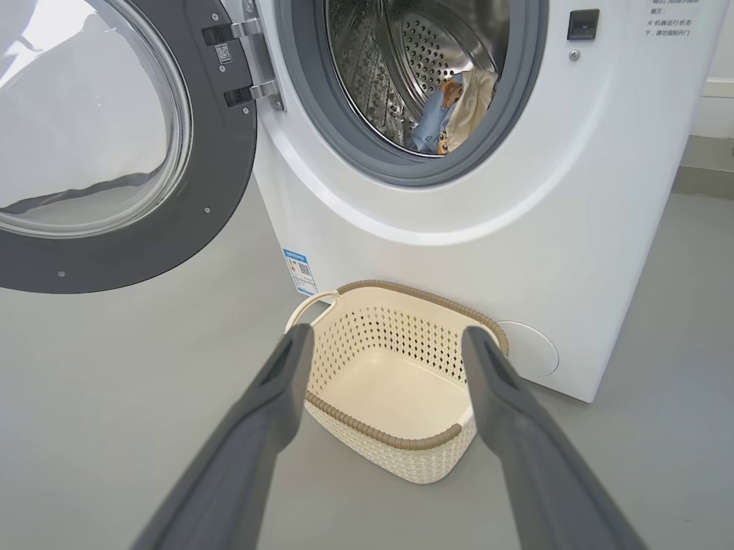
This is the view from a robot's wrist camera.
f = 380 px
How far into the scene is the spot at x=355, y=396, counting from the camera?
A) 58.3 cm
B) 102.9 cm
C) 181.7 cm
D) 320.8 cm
A
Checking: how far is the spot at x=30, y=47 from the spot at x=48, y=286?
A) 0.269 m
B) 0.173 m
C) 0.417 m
A
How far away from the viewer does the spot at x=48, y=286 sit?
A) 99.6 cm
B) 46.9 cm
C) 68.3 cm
B
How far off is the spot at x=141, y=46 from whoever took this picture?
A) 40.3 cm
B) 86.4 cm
A
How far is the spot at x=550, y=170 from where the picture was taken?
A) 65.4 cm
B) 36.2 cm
B
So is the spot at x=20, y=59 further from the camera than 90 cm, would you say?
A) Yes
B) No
B
